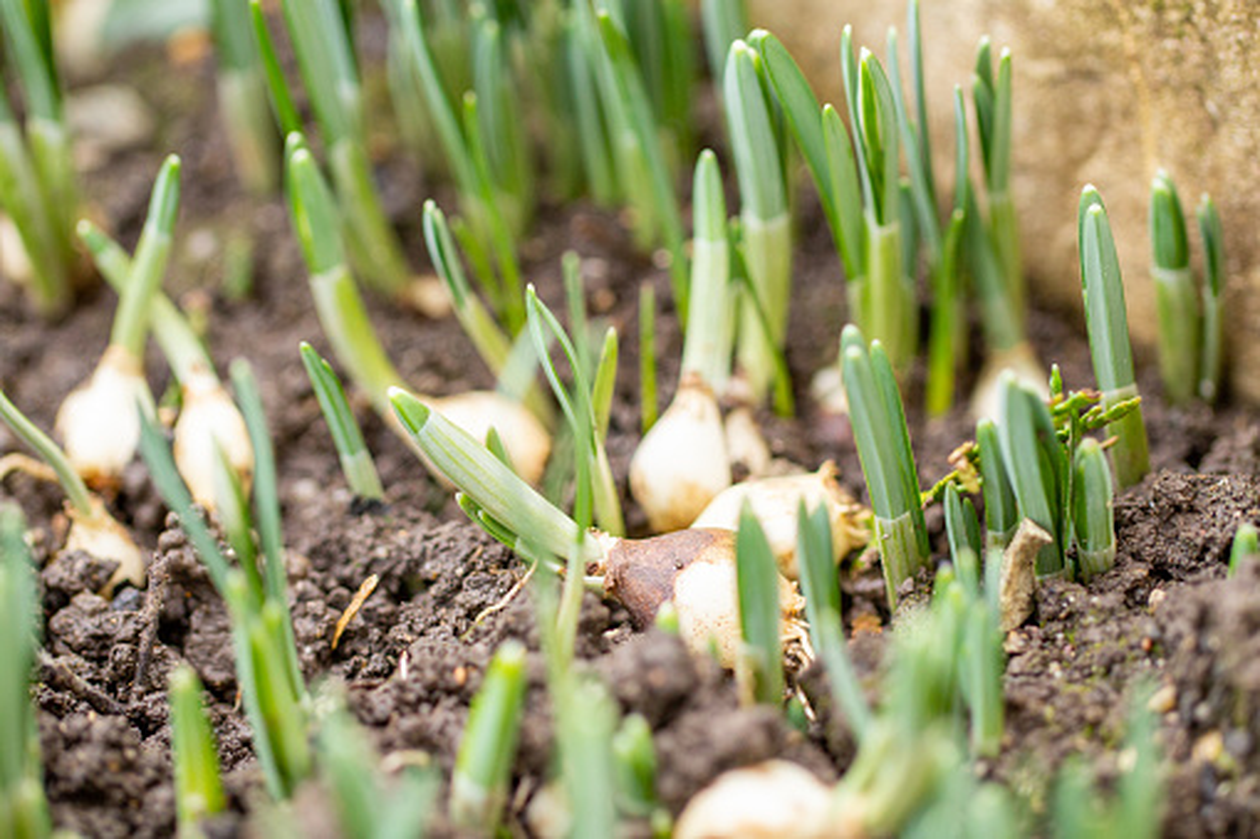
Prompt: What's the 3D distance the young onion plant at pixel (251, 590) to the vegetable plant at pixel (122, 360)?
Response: 11.3 cm

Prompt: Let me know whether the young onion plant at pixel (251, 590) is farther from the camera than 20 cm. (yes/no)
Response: yes

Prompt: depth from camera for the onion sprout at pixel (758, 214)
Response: 44.2 cm

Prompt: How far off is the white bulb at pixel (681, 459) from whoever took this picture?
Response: 42.7 cm

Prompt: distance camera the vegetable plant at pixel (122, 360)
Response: 46.6 cm

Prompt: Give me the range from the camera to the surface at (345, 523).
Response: 43.9 cm

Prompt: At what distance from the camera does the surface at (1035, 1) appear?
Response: 44.9 cm

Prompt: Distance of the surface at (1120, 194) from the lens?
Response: 46.0 cm

